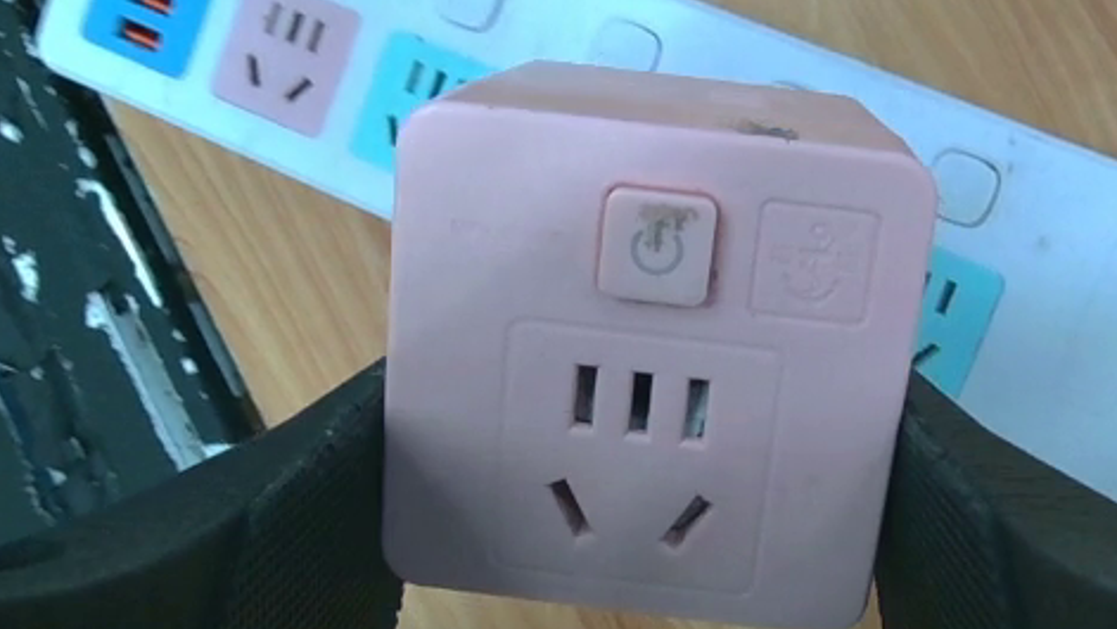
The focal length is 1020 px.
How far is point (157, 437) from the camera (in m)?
0.303
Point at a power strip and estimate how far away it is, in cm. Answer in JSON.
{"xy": [278, 3], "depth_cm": 25.8}
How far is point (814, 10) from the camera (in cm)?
26.3
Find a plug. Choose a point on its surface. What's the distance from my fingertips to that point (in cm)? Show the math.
Where the fingertips would meet: at (644, 370), depth ≈ 14.9 cm
Plug: at (662, 229), depth ≈ 10.8 cm
Forward = object depth − fingertip depth = 10.8 − 14.9 = -4.1 cm
Right of the fingertips ≈ 0.4 cm
Down from the fingertips ≈ -2.0 cm
Total distance = √(forward² + right² + down²) = √((-4.1)² + 0.4² + (-2.0)²) = 4.6 cm
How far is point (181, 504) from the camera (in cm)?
8.9
